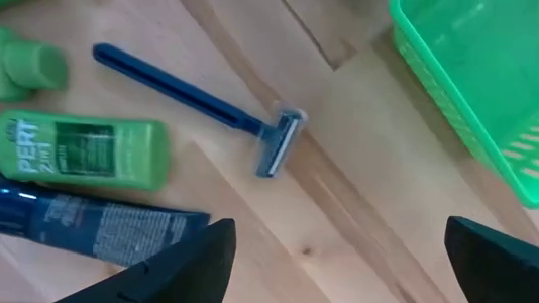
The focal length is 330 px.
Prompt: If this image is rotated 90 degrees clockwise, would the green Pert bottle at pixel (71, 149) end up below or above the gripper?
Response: Above.

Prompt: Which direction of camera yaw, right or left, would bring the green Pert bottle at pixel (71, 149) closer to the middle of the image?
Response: Left.

